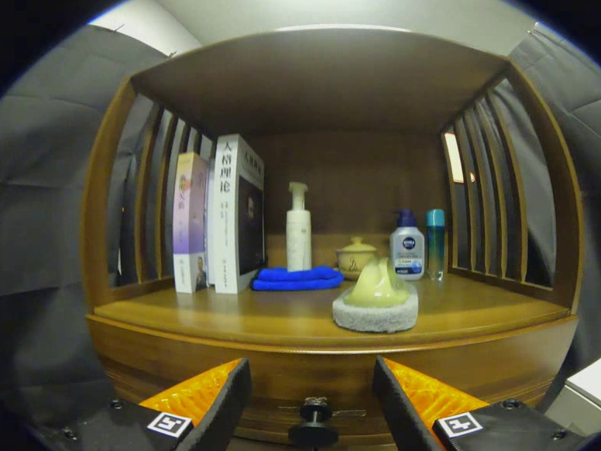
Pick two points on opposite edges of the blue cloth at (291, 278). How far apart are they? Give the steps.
Real size: about 13.4 cm
Edge pixels: (253, 280), (342, 277)
Size in pixels = sqrt((342 - 253)^2 + (280 - 277)^2) = 89 px
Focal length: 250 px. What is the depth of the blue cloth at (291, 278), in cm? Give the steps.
Depth = focal length * real size / size in pixels = 250 * 13.4 / 89 = 37.6 cm
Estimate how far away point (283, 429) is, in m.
0.174
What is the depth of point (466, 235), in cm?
44.1
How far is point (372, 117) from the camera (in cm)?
43.0
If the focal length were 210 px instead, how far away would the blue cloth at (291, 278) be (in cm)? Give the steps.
Depth = focal length * real size / size in pixels = 210 * 13.4 / 89 = 31.6 cm
